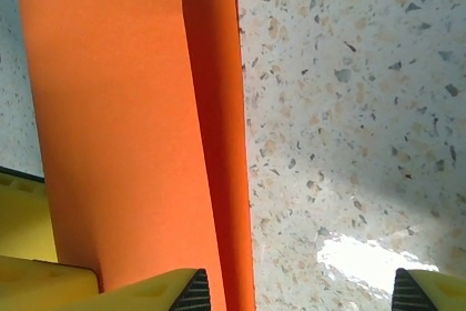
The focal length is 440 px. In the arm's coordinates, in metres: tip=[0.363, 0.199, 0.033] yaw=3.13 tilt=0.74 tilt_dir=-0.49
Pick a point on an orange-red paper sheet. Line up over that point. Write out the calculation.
Orange-red paper sheet: pixel (131, 201)
Going straight down, the gripper lands at: (362, 251)
Error right in the picture ≈ -0.079 m
Error up in the picture ≈ 0.002 m
Picture right, in the arm's axes = (cos(yaw), sin(yaw)) = (cos(3.13), sin(3.13)) = (-1.000, 0.012)
Picture up, in the arm's axes = (-sin(yaw), cos(yaw)) = (-0.012, -1.000)
Move = error right · picture right + error up · picture up = -0.079 · (-1.000, 0.012) + 0.002 · (-0.012, -1.000) = (0.079, -0.003) m
Target = tip + move = (0.363, 0.199) + (0.079, -0.003) = (0.442, 0.196) m
Distance to move = √(0.079² + (-0.003)²) = 0.079 m
Lined up before the move (within 0.02 m)? 0.079 ≥ 0.02, so no
